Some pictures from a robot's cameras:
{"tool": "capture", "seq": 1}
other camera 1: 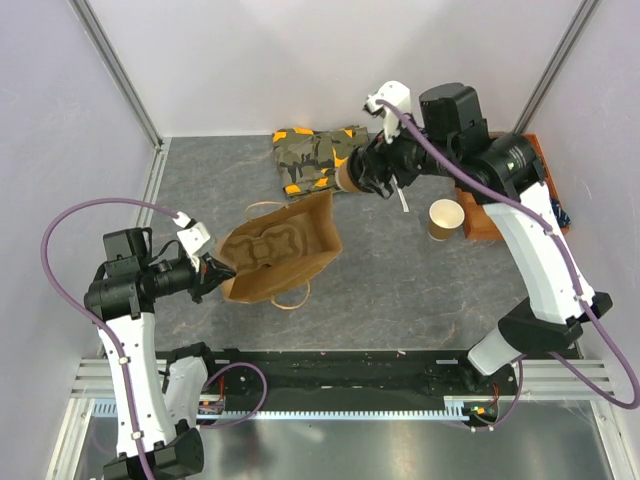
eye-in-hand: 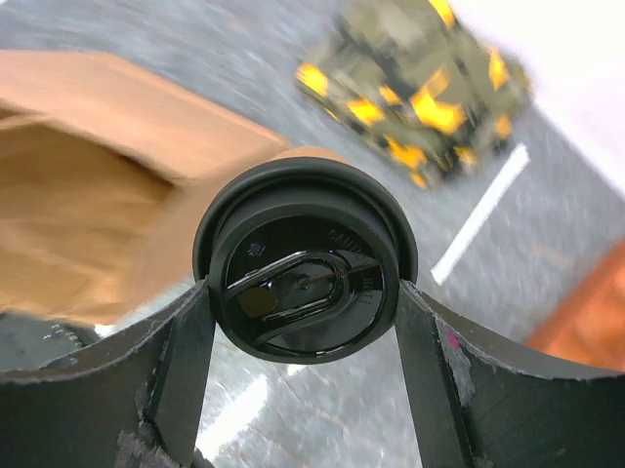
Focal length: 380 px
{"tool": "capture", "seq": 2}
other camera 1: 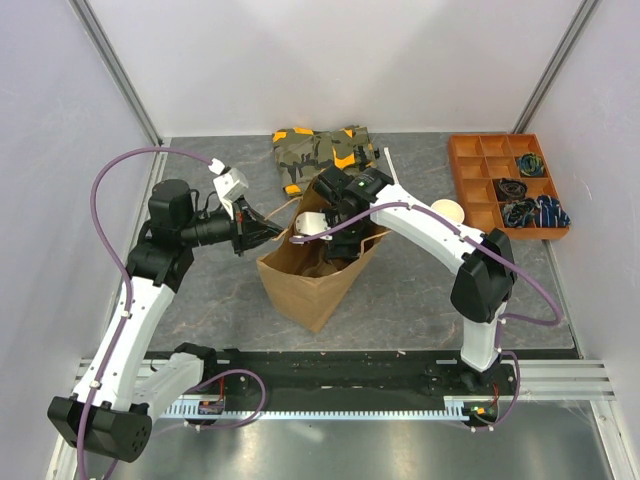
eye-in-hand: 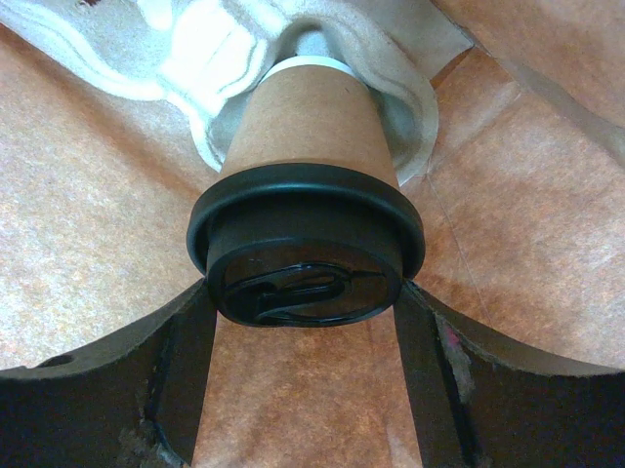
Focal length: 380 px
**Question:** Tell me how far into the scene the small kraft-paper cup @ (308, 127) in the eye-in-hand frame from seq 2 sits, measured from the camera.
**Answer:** I'd say 13.8 cm.

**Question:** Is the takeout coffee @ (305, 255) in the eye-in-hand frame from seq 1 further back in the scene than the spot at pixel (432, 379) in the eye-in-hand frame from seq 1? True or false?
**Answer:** true

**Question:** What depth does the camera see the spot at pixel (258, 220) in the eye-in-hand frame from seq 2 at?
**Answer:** Its depth is about 11.7 cm.

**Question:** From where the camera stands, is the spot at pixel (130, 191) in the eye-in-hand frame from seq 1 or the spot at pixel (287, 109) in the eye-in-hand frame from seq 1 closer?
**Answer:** I'd say the spot at pixel (130, 191) in the eye-in-hand frame from seq 1.

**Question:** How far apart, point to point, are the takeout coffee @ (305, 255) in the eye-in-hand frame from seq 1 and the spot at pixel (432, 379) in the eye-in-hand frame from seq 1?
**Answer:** It comes to 5.5 cm.

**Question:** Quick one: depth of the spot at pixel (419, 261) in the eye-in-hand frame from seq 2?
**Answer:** 13.7 cm, roughly.

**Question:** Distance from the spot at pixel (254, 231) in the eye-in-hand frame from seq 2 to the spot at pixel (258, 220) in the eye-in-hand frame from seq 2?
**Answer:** Roughly 0.4 cm in a straight line.

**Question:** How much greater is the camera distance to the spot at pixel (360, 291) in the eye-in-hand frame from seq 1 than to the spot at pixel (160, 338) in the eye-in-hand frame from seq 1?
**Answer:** The spot at pixel (360, 291) in the eye-in-hand frame from seq 1 is 4.7 cm farther back.

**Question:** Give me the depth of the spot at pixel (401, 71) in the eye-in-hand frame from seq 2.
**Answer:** The spot at pixel (401, 71) in the eye-in-hand frame from seq 2 sits about 19.3 cm away.

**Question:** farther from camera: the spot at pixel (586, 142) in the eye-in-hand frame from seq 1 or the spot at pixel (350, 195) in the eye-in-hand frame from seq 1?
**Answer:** I'd go with the spot at pixel (586, 142) in the eye-in-hand frame from seq 1.

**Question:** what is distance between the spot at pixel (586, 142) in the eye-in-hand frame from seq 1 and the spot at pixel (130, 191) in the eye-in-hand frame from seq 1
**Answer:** They're about 65.8 cm apart.

